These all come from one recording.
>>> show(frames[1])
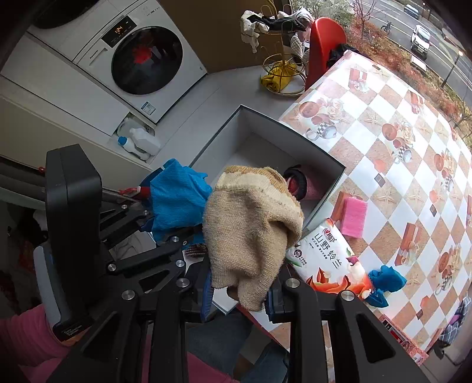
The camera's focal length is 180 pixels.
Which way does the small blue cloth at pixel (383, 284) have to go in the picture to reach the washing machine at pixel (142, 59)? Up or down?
Up.

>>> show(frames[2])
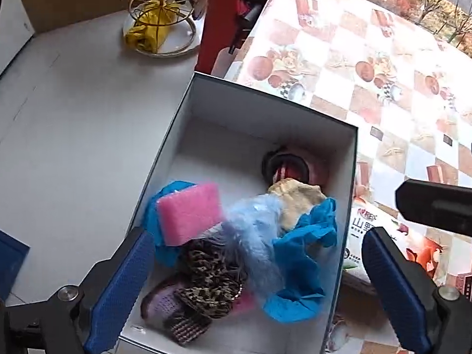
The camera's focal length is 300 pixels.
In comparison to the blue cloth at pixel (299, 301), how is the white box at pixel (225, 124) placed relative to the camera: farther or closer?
Farther.

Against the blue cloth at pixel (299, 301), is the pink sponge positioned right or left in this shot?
Left.

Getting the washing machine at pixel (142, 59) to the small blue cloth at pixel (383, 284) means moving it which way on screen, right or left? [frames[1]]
Right.

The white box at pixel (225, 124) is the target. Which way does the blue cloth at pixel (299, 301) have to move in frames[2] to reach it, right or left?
Left.

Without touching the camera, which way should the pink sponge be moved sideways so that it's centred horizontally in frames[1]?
Left.

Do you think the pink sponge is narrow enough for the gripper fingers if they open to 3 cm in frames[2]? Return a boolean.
False

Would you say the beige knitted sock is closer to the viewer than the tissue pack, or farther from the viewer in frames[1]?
Closer.

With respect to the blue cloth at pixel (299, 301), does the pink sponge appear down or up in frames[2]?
Up.

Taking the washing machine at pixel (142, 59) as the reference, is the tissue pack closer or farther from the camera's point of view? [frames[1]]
Closer.

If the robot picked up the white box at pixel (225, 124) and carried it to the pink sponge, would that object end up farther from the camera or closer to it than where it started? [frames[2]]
Closer.

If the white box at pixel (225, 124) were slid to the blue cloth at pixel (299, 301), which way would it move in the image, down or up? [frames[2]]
Down.

